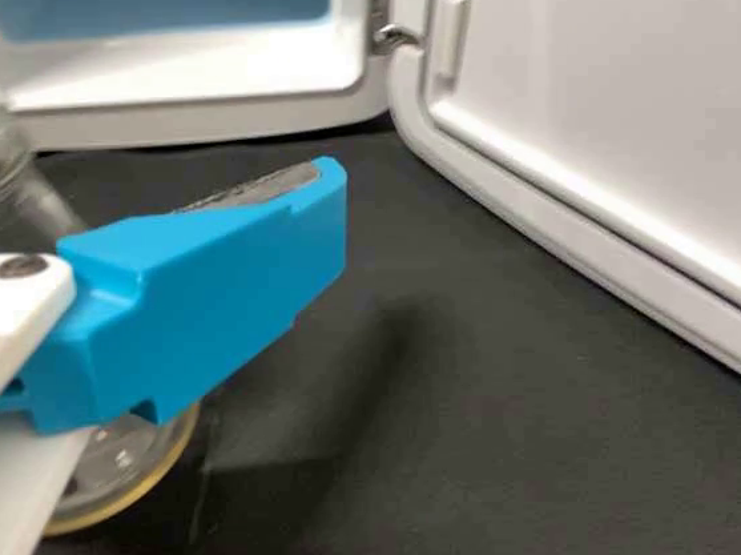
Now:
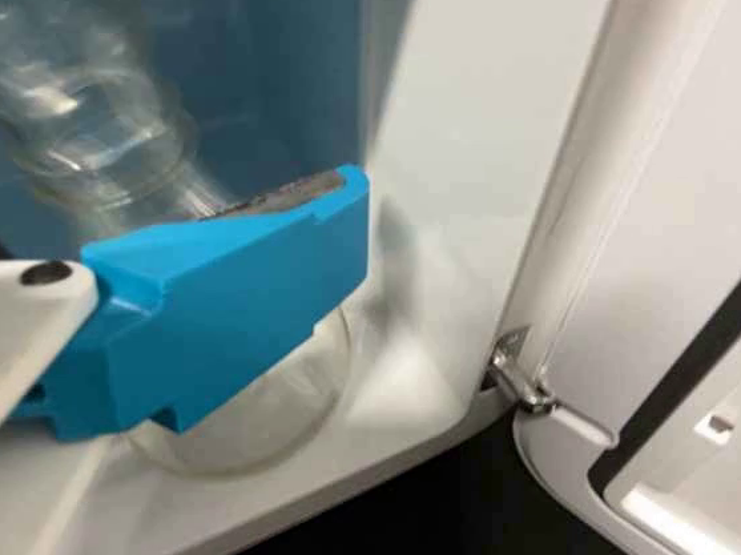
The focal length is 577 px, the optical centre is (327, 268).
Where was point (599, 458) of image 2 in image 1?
[419, 69]
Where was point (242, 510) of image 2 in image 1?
[213, 92]
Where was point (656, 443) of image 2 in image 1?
[439, 31]
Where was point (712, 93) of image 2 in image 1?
out of view
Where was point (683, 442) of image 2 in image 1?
[448, 19]
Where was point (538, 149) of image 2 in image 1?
out of view
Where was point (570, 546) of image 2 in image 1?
[414, 171]
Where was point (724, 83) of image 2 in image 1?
out of view
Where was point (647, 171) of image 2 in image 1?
out of view
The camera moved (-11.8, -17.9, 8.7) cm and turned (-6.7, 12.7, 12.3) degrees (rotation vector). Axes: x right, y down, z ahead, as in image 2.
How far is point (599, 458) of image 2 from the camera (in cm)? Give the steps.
In image 1: (419, 69)
Lens distortion: small
Corrected for the turn = (419, 69) rotated by (6.7, -12.7, -12.3) degrees = (238, -11)
Shift in y = -11 - 458 = -469 px
Pixels from centre = -11 - 268 = -279 px
Depth = (focal length * move down - pixels from centre * move ahead) / shift = (577 * (-17.9) - (-279) * 8.7) / (-469) = (-10328.3 - (-2427.3)) / (-469) = -7901 / (-469) = 16.8 cm
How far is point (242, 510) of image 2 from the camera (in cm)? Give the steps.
In image 1: (213, 92)
Lens distortion: small
Corrected for the turn = (213, 92) rotated by (6.7, -12.7, -12.3) degrees = (15, 45)
Shift in y = 45 - 510 = -465 px
Pixels from centre = 45 - 268 = -223 px
Depth = (focal length * move down - pixels from centre * move ahead) / shift = (577 * (-17.9) - (-223) * 8.7) / (-465) = (-10328.3 - (-1940.1)) / (-465) = -8388.2 / (-465) = 18.0 cm
